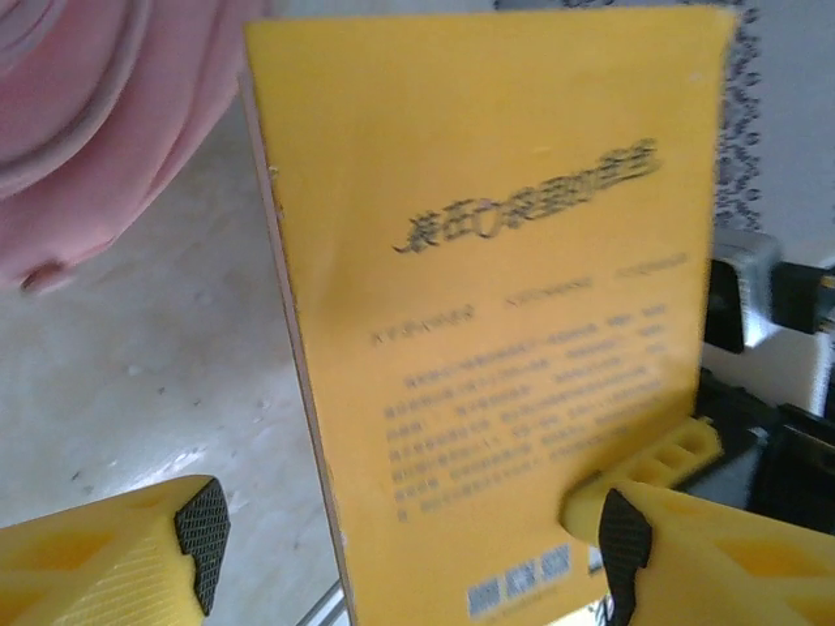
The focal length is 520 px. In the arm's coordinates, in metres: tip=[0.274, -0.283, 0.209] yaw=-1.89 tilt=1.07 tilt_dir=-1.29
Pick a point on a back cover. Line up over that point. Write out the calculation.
Back cover: at (522, 300)
Where the gripper would land: (5, 418)
Gap right in the picture ~ 0.062 m
Gap up in the picture ~ 0.043 m
Picture right, in the arm's axes = (cos(yaw), sin(yaw)) = (cos(-1.89), sin(-1.89)) = (-0.314, -0.949)
Picture up, in the arm's axes = (-sin(yaw), cos(yaw)) = (0.949, -0.314)
Move = gap right * picture right + gap up * picture up = 0.062 * (-0.314, -0.949) + 0.043 * (0.949, -0.314) = (0.021, -0.072) m
Goal = tip + move = (0.274, -0.283) + (0.021, -0.072) = (0.295, -0.355) m
Distance to move = sqrt(0.021**2 + (-0.072)**2) = 0.075 m
Lined up before moving (within 0.02 m)? 0.075 >= 0.02, so no
